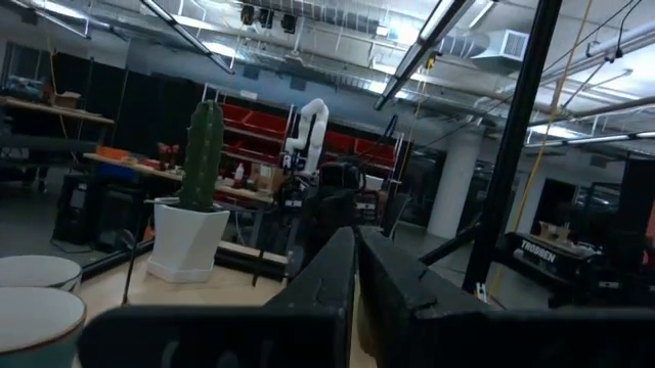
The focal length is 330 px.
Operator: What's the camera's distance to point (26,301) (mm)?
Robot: 268 mm
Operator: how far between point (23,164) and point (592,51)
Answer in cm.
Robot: 554.9 cm
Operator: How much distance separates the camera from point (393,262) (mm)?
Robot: 78 mm
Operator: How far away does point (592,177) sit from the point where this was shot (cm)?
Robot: 445.5 cm
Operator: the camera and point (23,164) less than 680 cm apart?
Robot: yes
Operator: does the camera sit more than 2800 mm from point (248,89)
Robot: yes
